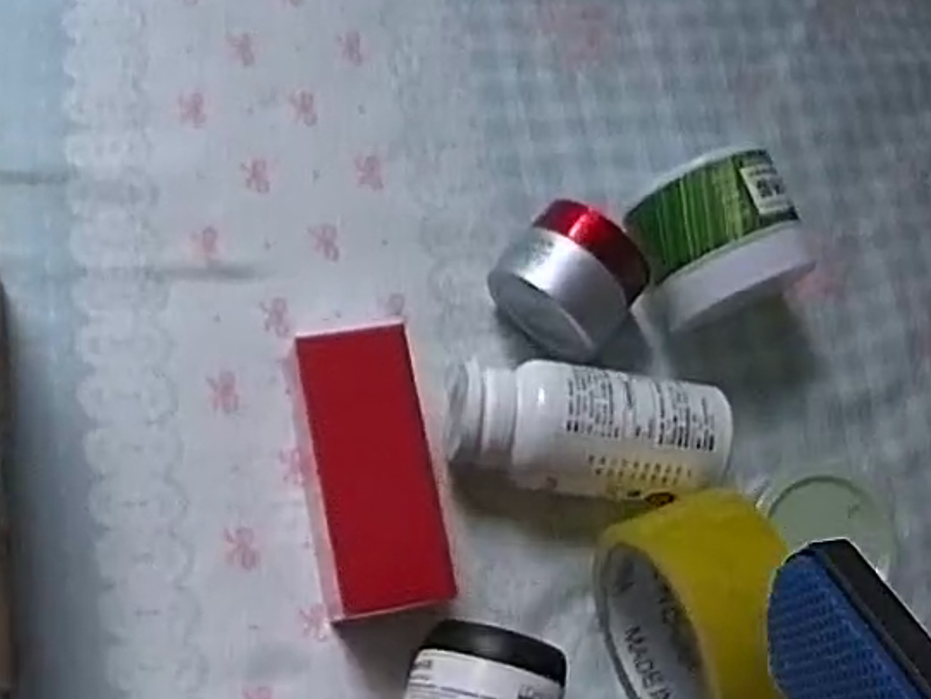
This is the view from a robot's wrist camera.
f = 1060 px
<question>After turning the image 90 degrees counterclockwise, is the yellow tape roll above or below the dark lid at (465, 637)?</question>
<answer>Above</answer>
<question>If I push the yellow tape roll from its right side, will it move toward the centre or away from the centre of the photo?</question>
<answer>Toward the centre</answer>
